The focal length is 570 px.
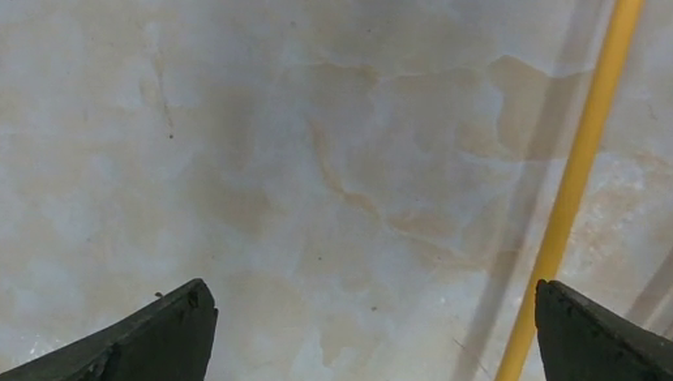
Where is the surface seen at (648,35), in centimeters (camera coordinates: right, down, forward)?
(8.7, -4.3, 15.4)

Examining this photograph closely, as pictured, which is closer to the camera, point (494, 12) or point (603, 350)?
point (603, 350)

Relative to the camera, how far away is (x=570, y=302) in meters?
0.120

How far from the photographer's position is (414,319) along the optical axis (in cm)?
18.5

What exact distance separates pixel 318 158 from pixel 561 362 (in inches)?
3.58

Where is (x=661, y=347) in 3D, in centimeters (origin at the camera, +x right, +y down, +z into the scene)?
(5.7, 2.7, 9.3)

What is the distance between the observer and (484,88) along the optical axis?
0.536ft

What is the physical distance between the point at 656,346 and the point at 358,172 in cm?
10.0

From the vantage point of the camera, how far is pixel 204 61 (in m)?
0.172

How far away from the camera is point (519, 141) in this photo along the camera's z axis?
6.54 inches

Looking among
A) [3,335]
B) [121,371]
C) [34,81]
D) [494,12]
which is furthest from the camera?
[3,335]

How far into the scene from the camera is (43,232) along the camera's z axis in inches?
7.63

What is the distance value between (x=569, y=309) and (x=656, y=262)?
0.071m

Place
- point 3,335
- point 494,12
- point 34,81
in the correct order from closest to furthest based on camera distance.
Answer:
1. point 494,12
2. point 34,81
3. point 3,335

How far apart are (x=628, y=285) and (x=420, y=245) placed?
2.67 inches

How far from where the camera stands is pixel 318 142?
17.4 cm

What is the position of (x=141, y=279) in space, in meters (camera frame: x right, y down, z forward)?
(-0.066, 0.030, 0.194)

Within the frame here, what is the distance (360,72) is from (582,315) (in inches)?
3.63

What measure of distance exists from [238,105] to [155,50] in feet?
0.094

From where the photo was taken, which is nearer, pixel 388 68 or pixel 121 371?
pixel 121 371

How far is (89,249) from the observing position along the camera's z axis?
193mm

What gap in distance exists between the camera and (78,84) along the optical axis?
0.586 ft

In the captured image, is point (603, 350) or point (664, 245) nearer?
point (603, 350)
